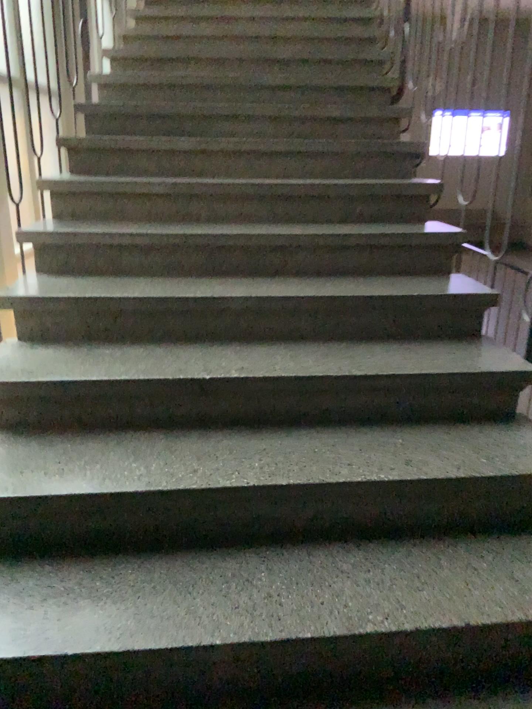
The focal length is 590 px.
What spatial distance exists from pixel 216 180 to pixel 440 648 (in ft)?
6.27

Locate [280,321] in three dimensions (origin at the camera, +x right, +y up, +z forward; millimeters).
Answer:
(49, 84, 1946)

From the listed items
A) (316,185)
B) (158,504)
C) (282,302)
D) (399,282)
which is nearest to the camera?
(158,504)

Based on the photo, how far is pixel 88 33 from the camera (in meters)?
3.40

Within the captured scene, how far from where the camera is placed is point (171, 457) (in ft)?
4.99

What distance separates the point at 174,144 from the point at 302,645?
2.27 m

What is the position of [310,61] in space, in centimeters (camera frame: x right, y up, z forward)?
(27, 167, 345)

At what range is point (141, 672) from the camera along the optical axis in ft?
3.90

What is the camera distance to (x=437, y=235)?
223 centimetres

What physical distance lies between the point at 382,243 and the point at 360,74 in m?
1.62

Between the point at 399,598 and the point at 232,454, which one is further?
the point at 232,454

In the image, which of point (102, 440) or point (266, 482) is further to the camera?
point (102, 440)

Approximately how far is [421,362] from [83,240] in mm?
1250

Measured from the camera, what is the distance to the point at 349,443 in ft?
5.28

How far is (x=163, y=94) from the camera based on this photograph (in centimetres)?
320

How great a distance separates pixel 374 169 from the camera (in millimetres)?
2643

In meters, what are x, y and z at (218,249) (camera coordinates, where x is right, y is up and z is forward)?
(-0.17, 0.36, 2.15)

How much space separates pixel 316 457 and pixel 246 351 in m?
0.44

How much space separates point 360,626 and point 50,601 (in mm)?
647

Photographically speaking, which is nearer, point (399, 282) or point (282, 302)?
point (282, 302)

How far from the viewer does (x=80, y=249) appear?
6.97 feet

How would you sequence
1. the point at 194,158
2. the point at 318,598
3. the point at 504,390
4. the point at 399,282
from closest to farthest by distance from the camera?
the point at 318,598 → the point at 504,390 → the point at 399,282 → the point at 194,158

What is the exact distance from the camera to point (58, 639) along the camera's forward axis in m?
1.15
